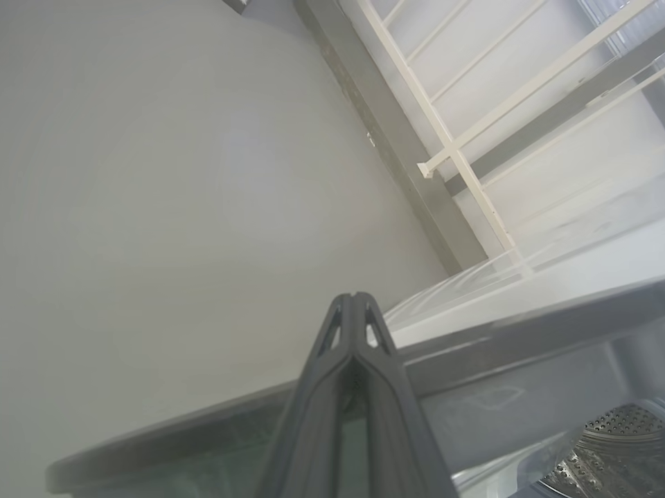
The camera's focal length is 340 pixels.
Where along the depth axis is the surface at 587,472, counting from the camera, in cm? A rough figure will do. approx. 47cm
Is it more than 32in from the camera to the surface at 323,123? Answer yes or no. yes
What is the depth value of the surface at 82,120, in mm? approx. 769mm
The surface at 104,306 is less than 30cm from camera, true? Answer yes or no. no
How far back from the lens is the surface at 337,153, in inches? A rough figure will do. approx. 47in
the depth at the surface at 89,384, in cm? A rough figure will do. approx. 54cm
